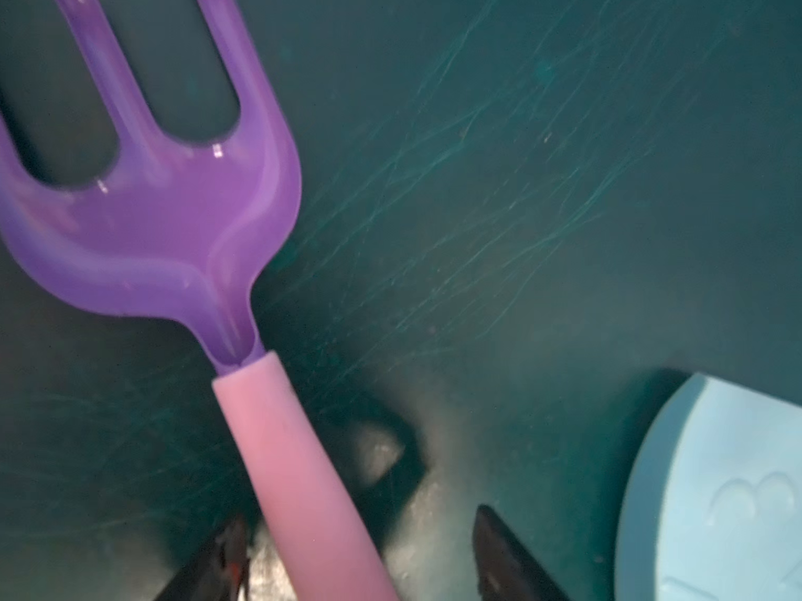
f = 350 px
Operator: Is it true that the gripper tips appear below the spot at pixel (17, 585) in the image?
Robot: No.
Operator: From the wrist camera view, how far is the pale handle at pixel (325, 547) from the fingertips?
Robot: 1.4 centimetres.
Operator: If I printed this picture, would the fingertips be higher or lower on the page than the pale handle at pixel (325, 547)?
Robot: Higher.
